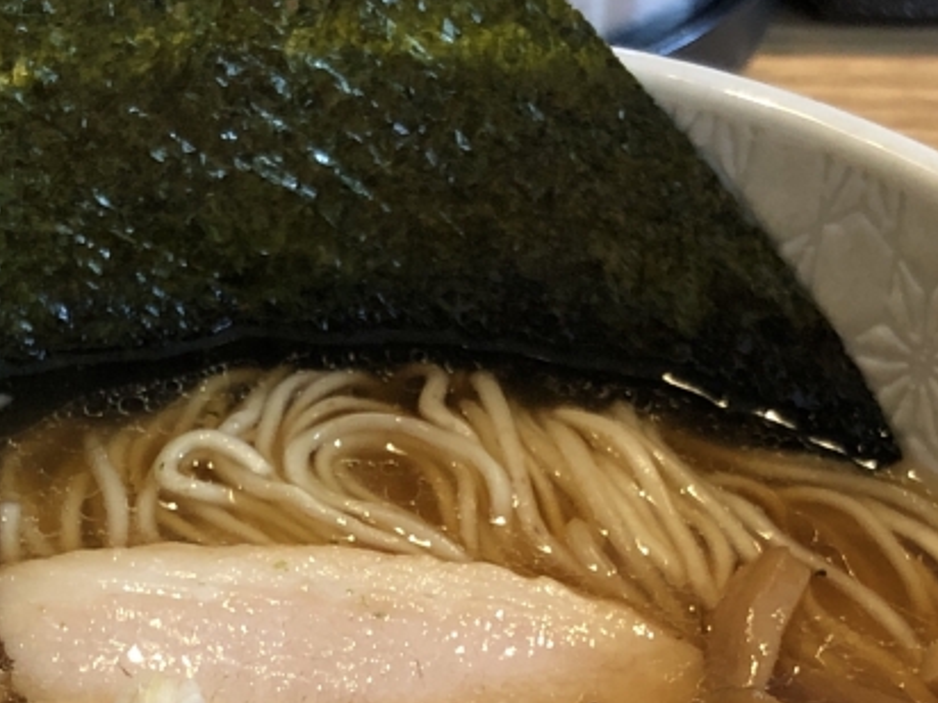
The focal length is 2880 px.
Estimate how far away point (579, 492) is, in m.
0.32
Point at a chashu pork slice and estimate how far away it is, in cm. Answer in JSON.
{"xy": [328, 640], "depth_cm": 30.0}
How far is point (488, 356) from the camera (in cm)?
33.0
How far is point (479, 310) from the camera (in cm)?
32.6
